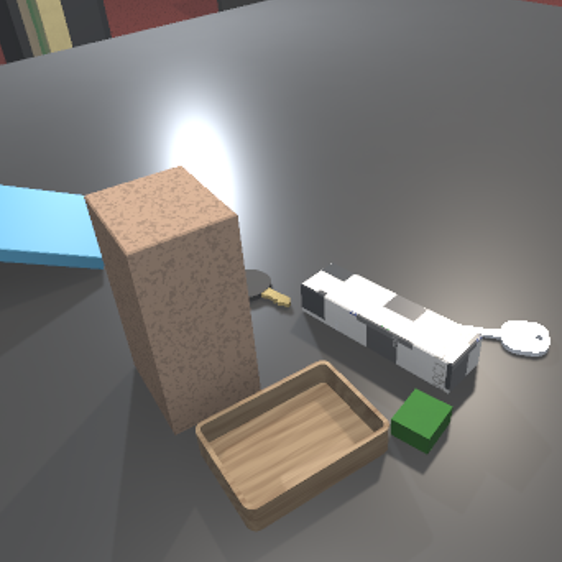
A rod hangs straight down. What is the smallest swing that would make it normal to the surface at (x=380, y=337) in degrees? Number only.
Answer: 89
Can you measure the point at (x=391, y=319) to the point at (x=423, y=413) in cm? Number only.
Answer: 6
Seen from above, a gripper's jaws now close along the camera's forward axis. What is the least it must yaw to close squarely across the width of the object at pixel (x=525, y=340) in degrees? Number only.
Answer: 17
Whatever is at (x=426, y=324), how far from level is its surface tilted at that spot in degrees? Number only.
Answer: 0
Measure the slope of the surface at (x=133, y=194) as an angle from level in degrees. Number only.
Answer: 0
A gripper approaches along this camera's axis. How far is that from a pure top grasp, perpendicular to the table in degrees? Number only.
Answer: 53
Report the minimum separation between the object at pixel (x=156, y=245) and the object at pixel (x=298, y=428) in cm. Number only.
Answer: 1
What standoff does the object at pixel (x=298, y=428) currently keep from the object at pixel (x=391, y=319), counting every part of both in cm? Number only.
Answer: 3
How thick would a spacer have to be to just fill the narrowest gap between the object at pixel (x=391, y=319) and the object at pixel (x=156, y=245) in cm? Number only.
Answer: 5
